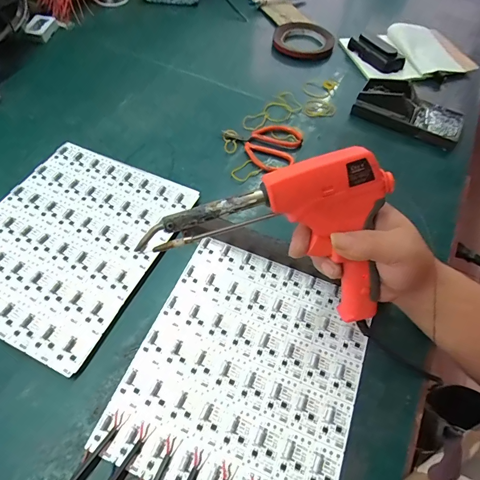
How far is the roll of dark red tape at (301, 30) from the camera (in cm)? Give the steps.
Edges: (272, 39), (334, 43)
Actual span ≈ 11.7 cm
Apparent span = √((334 − 272)² + (43 − 39)²) = 62 px
Focal length ≈ 350 px
Depth = focal length × actual span / apparent span = 350 × 11.7 / 62 = 66.0 cm
